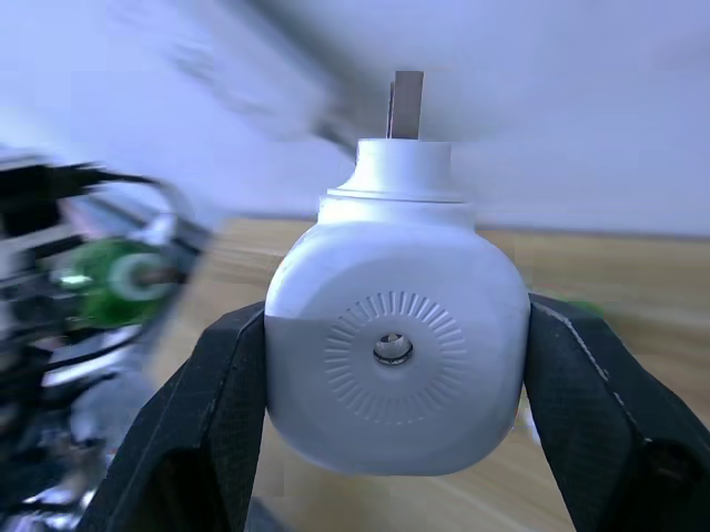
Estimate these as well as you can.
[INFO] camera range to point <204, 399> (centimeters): 6.3
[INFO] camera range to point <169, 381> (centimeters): 6.7
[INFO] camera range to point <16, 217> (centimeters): 22.9
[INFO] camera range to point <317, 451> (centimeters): 9.3
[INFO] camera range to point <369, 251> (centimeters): 8.3
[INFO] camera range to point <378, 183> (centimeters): 9.1
